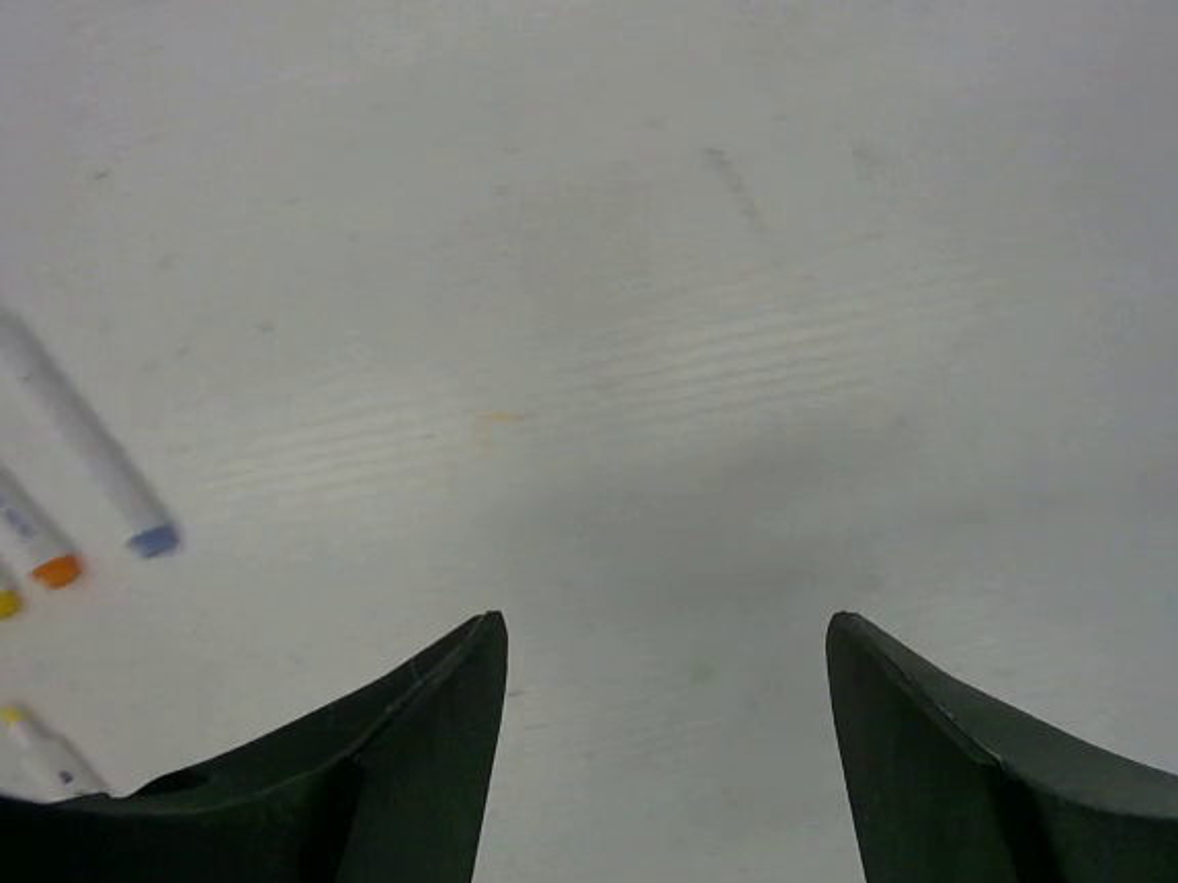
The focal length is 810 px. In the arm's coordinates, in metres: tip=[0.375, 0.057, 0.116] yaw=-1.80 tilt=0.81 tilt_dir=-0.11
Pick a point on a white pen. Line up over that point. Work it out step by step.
White pen: at (152, 527)
Going straight down, the gripper lands at: (709, 536)
Error right in the image ≈ -0.189 m
Error up in the image ≈ 0.000 m
Image right, in the arm's axes = (cos(yaw), sin(yaw)) = (cos(-1.80), sin(-1.80)) = (-0.227, -0.974)
Image up, in the arm's axes = (-sin(yaw), cos(yaw)) = (0.974, -0.227)
Move = error right * image right + error up * image up = -0.189 * (-0.227, -0.974) + 0.000 * (0.974, -0.227) = (0.043, 0.184) m
Target = tip + move = (0.375, 0.057) + (0.043, 0.184) = (0.418, 0.241) m
Length of the move = sqrt(0.043^2 + 0.184^2) = 0.189 m
Already lined up (within 0.02 m)? 0.189 >= 0.02, so no
